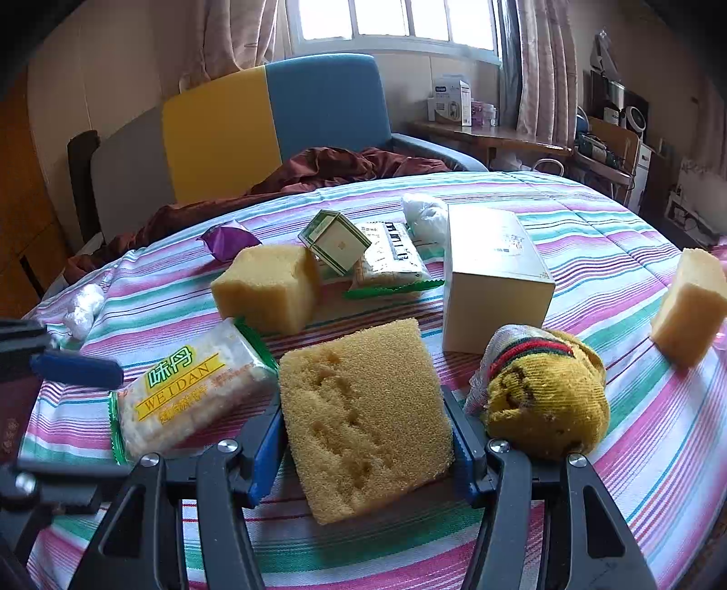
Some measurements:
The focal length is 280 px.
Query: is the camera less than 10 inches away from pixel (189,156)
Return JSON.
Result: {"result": false}
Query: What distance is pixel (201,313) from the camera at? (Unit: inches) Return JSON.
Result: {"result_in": 7.6}
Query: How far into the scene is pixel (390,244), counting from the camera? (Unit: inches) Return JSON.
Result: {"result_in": 7.7}
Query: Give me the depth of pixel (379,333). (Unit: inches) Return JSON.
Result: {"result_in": 4.3}
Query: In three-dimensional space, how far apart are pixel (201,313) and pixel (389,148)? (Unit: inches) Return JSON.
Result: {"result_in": 34.2}
